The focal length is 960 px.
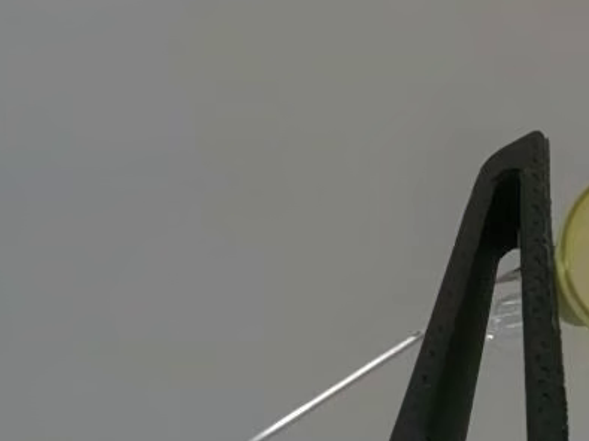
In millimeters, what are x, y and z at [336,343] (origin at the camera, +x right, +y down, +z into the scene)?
(21, 56, 451)

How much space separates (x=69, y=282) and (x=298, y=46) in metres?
0.146

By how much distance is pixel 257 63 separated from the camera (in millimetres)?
454

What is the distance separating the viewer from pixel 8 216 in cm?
46.7

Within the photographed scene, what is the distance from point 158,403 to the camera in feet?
1.513

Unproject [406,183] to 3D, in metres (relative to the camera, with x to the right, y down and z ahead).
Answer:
(0.052, -0.017, 0.445)

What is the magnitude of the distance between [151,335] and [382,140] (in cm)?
13.5

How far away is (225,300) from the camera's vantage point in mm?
457

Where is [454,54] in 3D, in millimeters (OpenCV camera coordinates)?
(74, -77, 442)

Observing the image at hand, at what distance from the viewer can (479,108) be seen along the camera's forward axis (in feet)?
1.445

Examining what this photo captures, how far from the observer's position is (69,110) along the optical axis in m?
0.463

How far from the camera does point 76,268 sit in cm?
46.4

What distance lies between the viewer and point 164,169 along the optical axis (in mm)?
459

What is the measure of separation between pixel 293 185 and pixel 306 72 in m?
0.052

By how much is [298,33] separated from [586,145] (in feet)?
0.466

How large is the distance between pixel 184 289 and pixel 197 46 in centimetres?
11.0

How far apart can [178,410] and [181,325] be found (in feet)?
0.126

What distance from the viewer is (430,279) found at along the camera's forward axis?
445 millimetres
